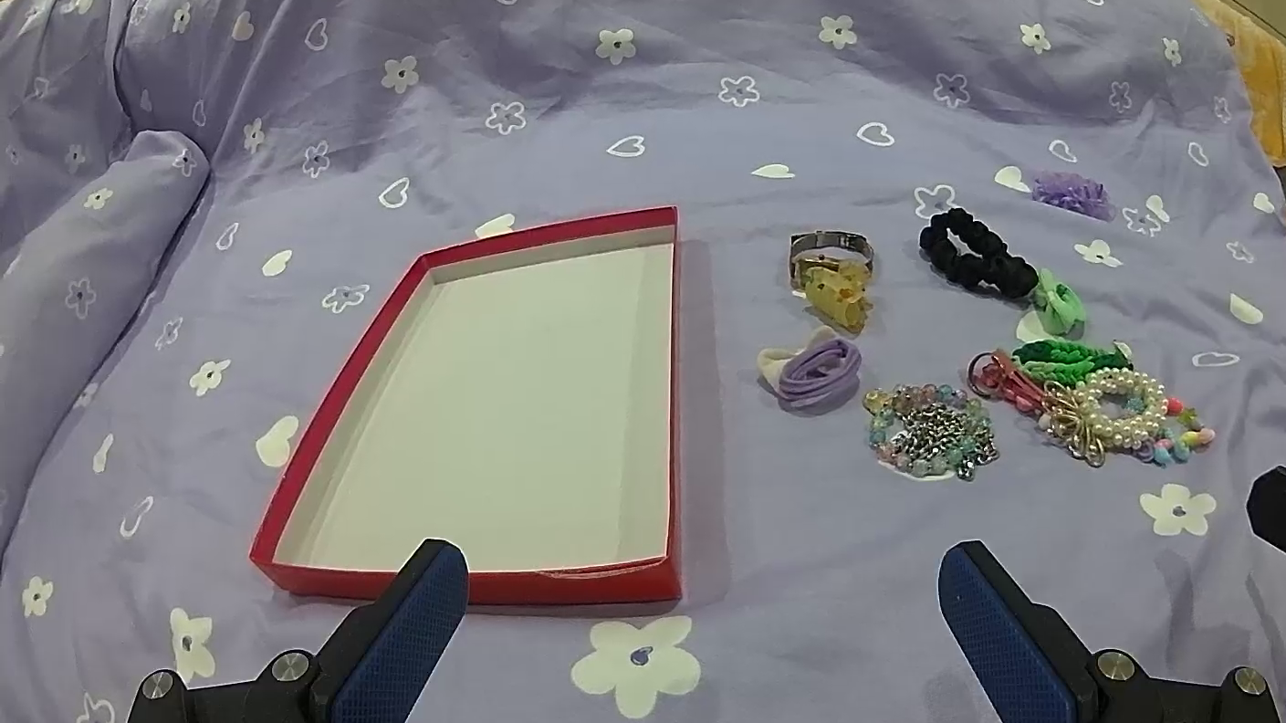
The purple bedspread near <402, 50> sits 468 millimetres from the camera.
The estimated width of the lilac scrunchie near <819, 375> is 29 millimetres.
The distance from the camera to the black scrunchie near <991, 264> is 326 millimetres.
